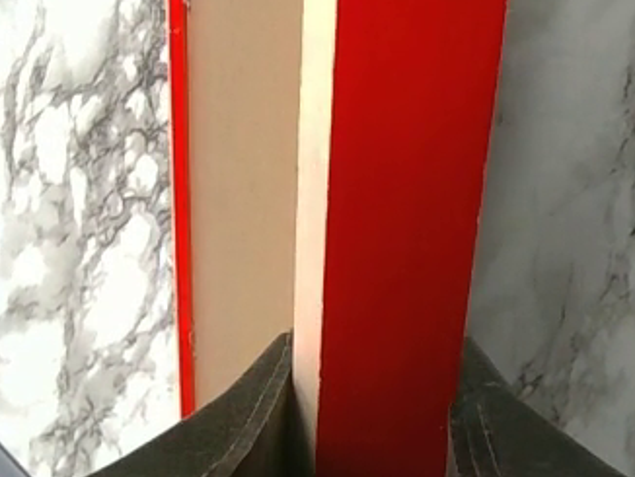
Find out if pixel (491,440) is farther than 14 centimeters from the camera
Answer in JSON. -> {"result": false}
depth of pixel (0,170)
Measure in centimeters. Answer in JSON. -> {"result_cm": 61.7}
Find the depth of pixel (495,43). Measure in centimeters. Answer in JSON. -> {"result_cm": 8.7}
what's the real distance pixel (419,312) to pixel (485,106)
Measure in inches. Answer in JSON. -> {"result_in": 1.1}
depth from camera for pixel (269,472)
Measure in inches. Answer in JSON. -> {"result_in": 3.5}
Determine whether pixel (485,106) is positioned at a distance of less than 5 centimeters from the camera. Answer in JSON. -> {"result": false}
